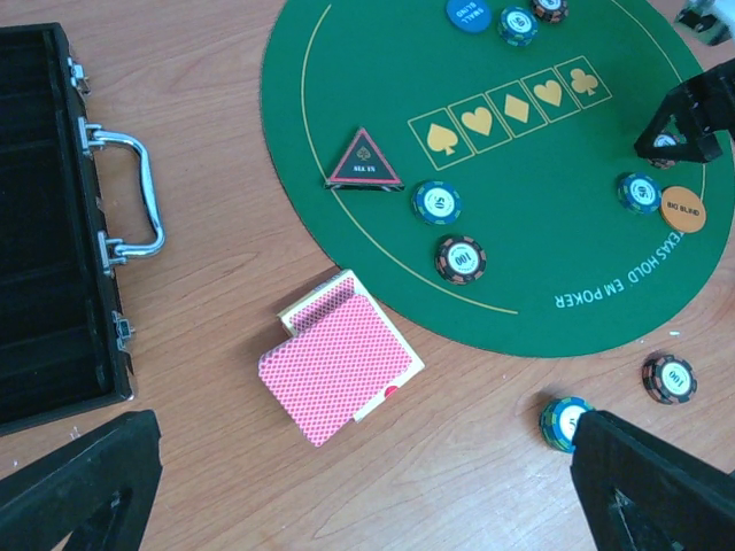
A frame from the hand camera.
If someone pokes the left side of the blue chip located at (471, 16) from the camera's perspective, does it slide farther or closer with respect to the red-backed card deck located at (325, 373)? farther
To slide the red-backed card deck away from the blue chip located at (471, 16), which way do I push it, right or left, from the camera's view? left
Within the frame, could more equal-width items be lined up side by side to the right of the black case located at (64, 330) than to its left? yes
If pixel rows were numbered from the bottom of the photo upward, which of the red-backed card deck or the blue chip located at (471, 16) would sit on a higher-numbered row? the blue chip
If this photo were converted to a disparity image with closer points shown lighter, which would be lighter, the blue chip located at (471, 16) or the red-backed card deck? the red-backed card deck
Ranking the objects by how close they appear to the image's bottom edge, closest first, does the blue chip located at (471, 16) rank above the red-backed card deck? no
